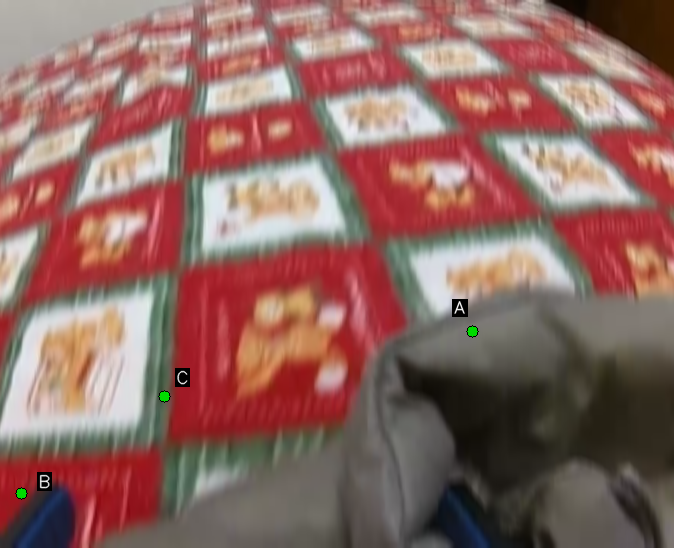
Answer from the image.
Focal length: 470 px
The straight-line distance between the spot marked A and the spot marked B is 0.17 m.
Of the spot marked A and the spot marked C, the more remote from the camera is the spot marked C.
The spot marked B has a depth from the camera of 0.13 m.
